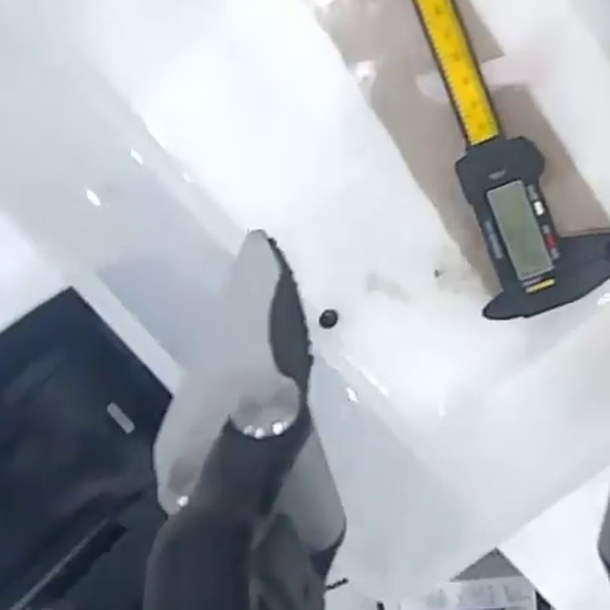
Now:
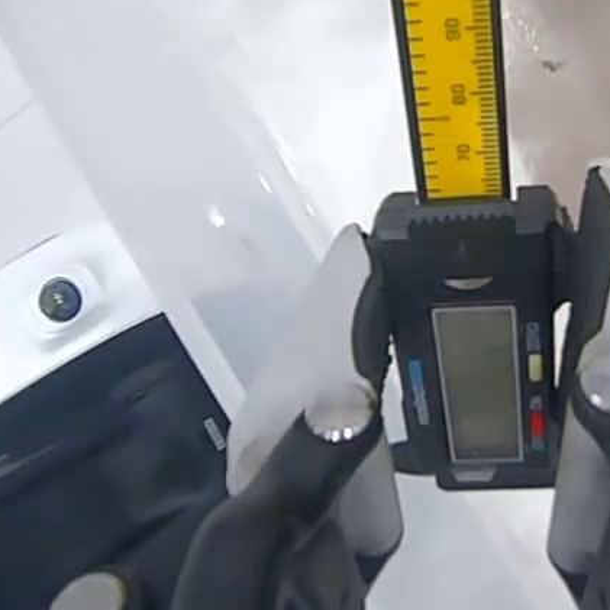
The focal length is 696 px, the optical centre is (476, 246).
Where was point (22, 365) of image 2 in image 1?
out of view
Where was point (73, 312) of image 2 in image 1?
out of view
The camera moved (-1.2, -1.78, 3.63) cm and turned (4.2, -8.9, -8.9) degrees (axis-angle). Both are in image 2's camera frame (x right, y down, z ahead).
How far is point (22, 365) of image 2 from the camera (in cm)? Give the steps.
Same point in image 1: out of view, so can't triangulate
Depth ≈ 75.8 cm
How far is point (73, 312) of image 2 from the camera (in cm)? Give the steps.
Same point in image 1: out of view, so can't triangulate
Depth ≈ 73.7 cm
